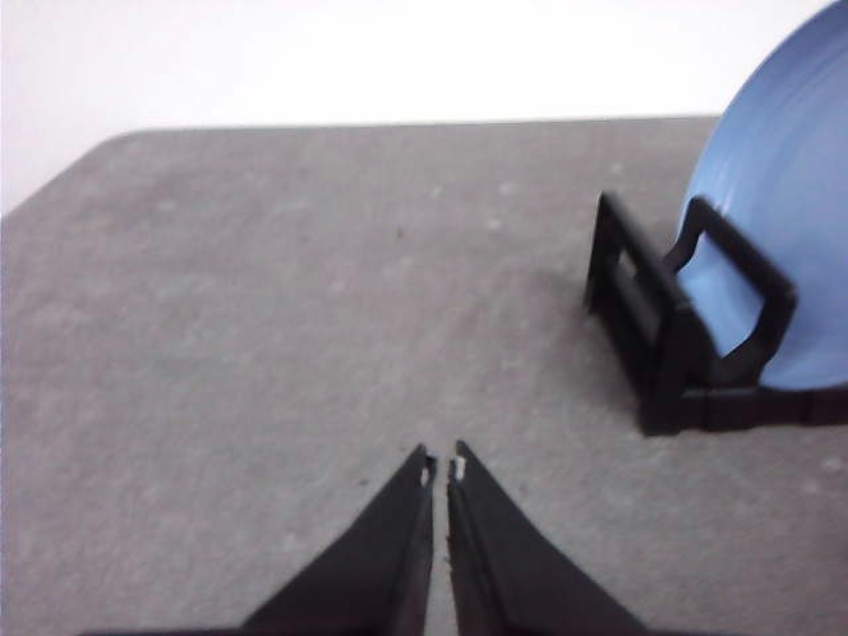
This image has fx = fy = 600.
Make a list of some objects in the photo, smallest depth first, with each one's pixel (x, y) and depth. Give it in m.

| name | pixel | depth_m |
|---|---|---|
| black dish rack | [677, 375] | 0.279 |
| blue plate | [775, 162] | 0.352 |

